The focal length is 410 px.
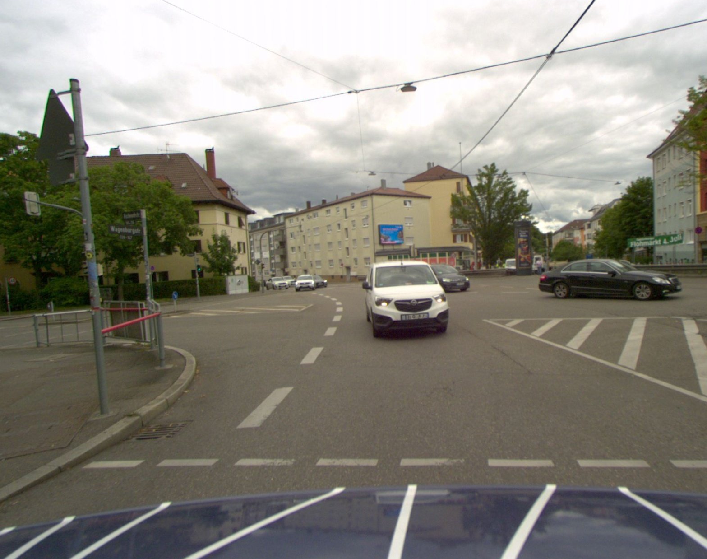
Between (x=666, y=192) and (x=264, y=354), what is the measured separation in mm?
56800

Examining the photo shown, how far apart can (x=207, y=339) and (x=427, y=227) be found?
178 ft

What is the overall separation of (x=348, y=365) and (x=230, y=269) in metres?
34.5

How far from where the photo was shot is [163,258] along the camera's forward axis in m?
43.5

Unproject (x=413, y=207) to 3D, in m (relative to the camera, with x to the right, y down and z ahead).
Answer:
(9.58, -11.08, 62.11)

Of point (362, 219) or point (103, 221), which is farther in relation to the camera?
point (362, 219)

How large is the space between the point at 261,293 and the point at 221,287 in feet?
11.1

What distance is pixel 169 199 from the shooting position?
34888mm

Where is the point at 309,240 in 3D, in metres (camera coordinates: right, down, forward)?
(-7.42, -7.20, 77.67)

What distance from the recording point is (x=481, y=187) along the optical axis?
36.4 meters

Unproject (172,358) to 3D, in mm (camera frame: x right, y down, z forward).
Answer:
(-3860, 1722, 9736)

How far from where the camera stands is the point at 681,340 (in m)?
7.27

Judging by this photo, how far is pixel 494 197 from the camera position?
36.9 metres

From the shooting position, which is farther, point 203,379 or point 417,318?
point 417,318

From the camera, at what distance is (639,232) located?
179ft

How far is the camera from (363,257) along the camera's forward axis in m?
62.3

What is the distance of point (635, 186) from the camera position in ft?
182

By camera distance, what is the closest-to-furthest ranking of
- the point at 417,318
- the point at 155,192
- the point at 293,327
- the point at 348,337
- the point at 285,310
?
the point at 417,318 → the point at 348,337 → the point at 293,327 → the point at 285,310 → the point at 155,192

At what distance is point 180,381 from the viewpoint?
7.17 meters

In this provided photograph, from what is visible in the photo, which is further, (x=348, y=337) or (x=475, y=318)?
(x=475, y=318)

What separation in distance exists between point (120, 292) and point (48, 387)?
122ft

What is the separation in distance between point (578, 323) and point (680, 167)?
45.9 m

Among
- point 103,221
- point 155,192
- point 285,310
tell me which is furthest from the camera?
point 155,192
